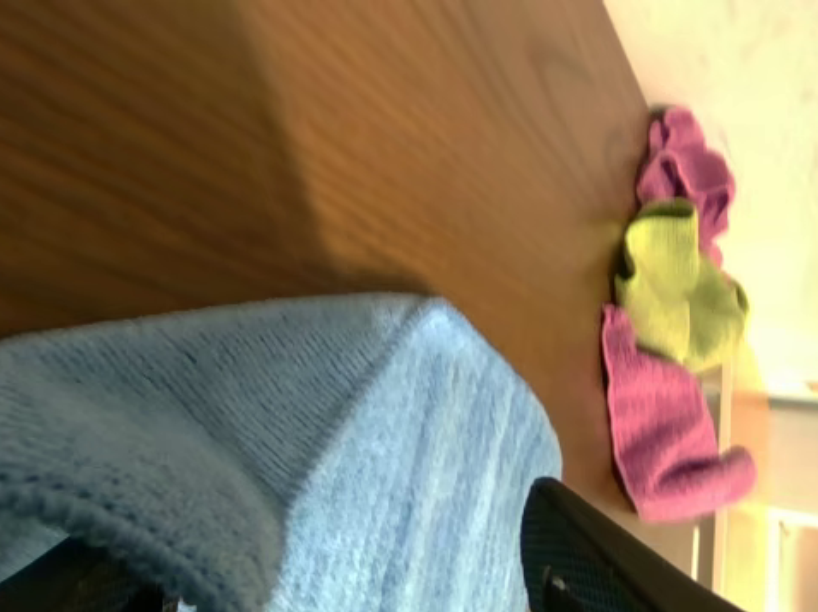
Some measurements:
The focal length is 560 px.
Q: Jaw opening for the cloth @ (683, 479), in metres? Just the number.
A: 0.079
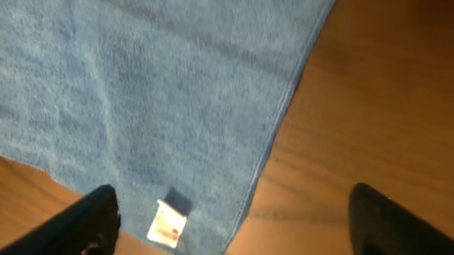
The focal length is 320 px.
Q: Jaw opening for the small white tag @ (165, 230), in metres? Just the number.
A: 0.022
